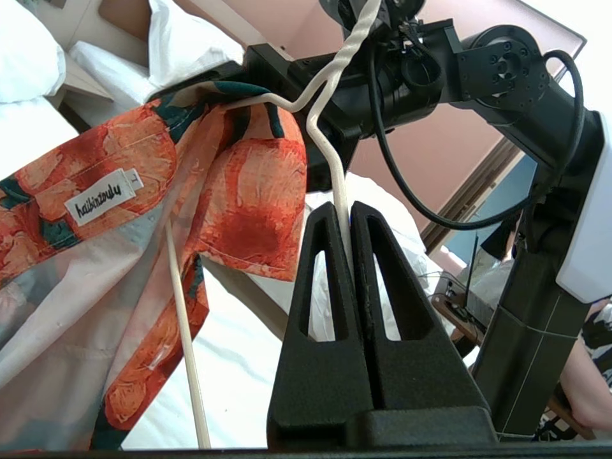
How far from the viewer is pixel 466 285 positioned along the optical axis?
1.419m

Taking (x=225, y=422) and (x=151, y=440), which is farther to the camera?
(x=225, y=422)

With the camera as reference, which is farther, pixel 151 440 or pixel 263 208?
pixel 151 440

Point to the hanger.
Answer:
(336, 168)

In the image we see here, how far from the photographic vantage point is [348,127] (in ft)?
0.900

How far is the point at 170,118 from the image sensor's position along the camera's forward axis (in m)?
0.200

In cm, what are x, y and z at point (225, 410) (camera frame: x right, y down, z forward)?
(-11.4, 25.9, 58.5)

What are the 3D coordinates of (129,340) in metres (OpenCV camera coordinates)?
(-0.101, 0.063, 0.236)

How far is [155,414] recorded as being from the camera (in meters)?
0.518

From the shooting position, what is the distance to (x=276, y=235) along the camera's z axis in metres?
0.202

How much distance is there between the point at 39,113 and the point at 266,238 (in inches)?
43.45

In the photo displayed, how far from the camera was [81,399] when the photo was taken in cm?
23.6

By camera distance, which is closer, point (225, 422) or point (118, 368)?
point (118, 368)

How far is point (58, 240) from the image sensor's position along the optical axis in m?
0.213

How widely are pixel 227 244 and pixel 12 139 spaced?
0.883 meters

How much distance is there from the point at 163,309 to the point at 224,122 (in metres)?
0.109

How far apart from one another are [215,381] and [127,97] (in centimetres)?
133.8

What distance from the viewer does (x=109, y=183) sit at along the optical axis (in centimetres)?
19.1
